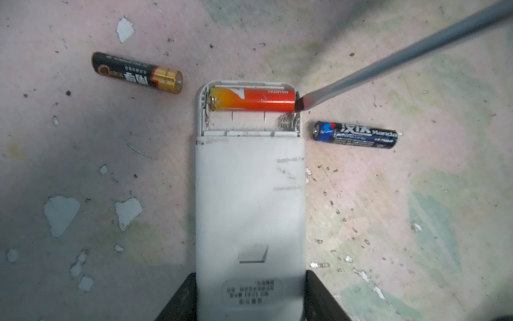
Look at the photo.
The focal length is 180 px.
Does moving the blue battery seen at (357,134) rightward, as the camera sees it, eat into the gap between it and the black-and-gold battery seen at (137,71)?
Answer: no
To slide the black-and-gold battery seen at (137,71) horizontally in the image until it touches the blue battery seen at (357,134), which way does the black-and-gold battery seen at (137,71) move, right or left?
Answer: right
